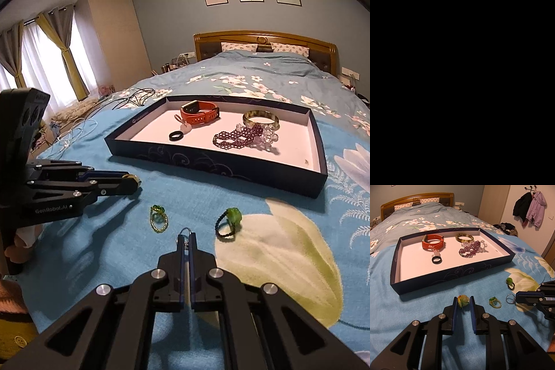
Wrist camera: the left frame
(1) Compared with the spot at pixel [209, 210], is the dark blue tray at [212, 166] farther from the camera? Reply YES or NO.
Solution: YES.
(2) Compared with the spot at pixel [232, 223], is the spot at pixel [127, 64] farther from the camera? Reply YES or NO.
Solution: YES.
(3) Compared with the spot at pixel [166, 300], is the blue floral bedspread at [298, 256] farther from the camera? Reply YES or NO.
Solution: YES.
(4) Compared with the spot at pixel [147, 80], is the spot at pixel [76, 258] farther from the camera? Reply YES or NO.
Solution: NO.
